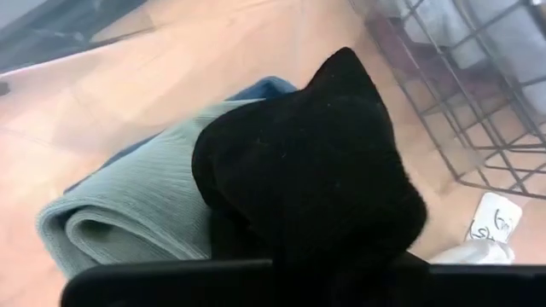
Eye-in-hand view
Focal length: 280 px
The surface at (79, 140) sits 0.19 m from the camera.
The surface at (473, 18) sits 0.23 m from the camera.
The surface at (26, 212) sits 0.18 m from the camera.
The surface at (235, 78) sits 0.20 m from the camera.
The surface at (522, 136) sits 0.22 m from the camera.
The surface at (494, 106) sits 0.22 m from the camera.
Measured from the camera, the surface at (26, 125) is 0.19 m away.
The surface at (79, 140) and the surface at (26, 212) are 0.06 m apart.
